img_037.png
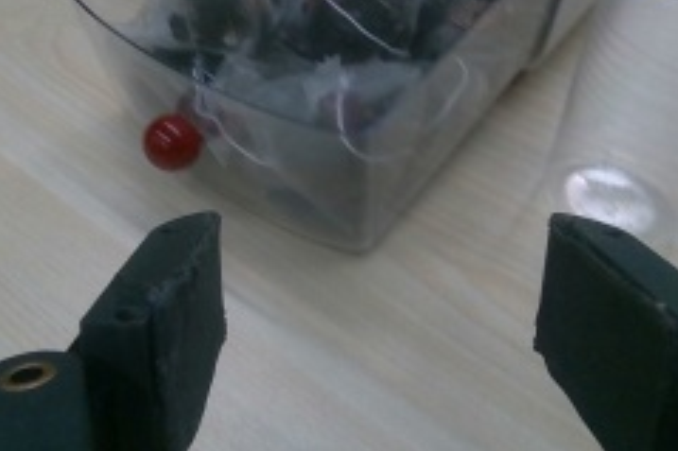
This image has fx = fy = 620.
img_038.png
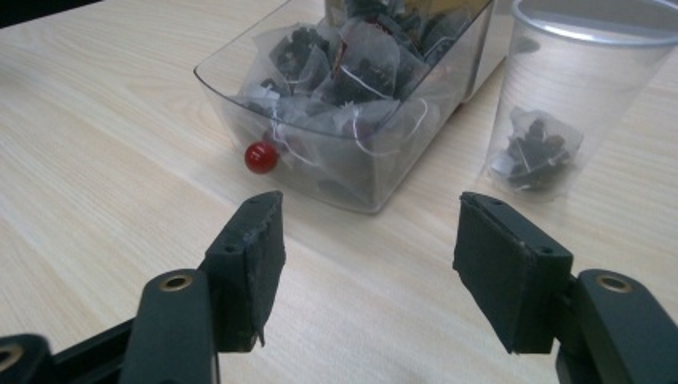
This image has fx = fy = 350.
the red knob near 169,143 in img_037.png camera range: 18.1cm.
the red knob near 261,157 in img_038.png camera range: 18.2cm.
